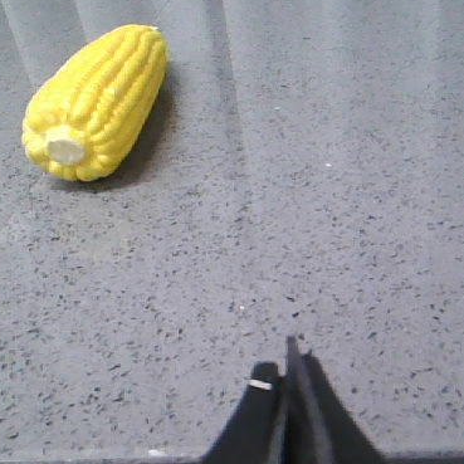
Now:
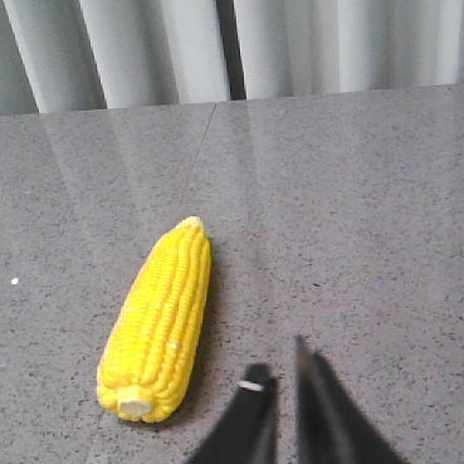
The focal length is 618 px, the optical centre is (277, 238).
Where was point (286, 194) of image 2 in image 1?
[255, 29]
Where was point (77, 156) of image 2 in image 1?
[33, 16]
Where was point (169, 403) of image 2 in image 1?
[105, 150]
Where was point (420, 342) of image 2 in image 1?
[397, 117]
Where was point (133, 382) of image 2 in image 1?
[63, 121]
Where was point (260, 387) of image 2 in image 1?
on the gripper
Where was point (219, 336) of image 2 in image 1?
[173, 125]
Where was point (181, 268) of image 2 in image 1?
[128, 43]
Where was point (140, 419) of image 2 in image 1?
[74, 175]
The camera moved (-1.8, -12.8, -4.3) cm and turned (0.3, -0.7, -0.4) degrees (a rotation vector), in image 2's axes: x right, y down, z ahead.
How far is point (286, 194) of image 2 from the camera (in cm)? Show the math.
In image 1: (255, 29)
Lens distortion: small
Corrected for the turn = (255, 29) rotated by (-0.3, 0.7, 0.4) degrees = (264, 33)
Parallax in y = 33 - 194 = -161 px
Pixels from centre = 33 - 238 = -205 px
Depth = (focal length × move down - pixels from centre × move ahead) / parallax = (618 × (-12.8) - (-205) × (-4.3)) / (-161) = (-7910.4 - 881.5) / (-161) = -8791.9 / (-161) = 54.6 cm
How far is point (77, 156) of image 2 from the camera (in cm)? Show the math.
In image 1: (33, 16)
Lens distortion: small
Corrected for the turn = (33, 16) rotated by (-0.3, 0.7, 0.4) degrees = (44, 19)
Parallax in y = 19 - 156 = -137 px
Pixels from centre = 19 - 238 = -219 px
Depth = (focal length × move down - pixels from centre × move ahead) / parallax = (618 × (-12.8) - (-219) × (-4.3)) / (-137) = (-7910.4 - 941.7) / (-137) = -8852.1 / (-137) = 64.6 cm
